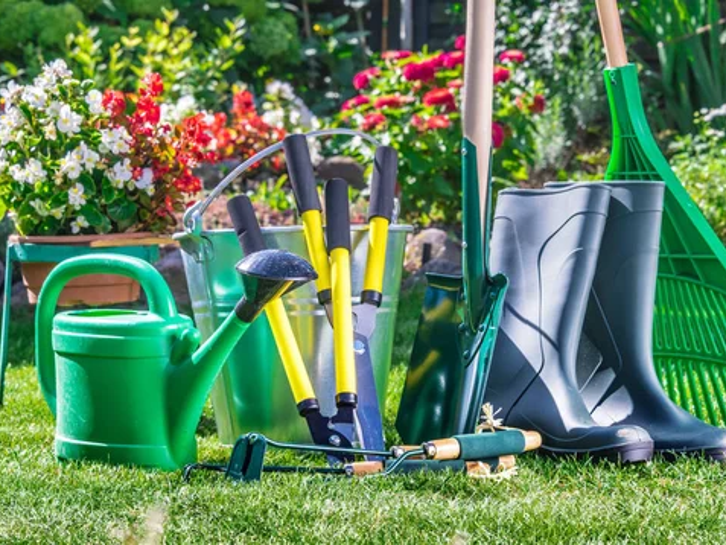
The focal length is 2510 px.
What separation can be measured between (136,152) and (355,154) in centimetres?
406

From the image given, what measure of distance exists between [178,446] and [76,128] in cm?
157

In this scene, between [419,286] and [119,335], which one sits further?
[419,286]

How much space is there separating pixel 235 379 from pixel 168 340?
0.50 meters

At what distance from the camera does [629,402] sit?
184 inches

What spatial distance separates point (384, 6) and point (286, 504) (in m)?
9.43

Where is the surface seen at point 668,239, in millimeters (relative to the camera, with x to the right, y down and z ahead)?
(619, -66, 5080)

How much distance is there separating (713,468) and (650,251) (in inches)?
25.6

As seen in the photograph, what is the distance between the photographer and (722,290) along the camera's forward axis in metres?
4.92

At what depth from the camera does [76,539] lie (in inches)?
130

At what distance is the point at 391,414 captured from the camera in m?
5.40

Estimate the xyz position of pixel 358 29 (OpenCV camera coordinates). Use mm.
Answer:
(-24, -1286, 13313)

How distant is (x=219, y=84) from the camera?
11304 millimetres

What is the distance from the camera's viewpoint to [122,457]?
4.32 meters

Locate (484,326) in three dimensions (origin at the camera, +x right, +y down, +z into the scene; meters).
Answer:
(0.22, 0.10, 4.48)

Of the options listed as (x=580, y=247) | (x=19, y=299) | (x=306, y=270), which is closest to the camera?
(x=306, y=270)

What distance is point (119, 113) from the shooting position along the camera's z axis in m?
5.99

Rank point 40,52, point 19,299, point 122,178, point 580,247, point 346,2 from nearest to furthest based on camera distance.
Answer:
point 580,247 → point 122,178 → point 19,299 → point 40,52 → point 346,2

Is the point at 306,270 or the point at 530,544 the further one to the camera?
the point at 306,270

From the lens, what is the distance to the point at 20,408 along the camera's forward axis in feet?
17.9

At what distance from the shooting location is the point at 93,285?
5780 mm

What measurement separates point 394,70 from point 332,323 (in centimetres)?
565

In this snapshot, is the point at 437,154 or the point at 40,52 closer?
the point at 437,154
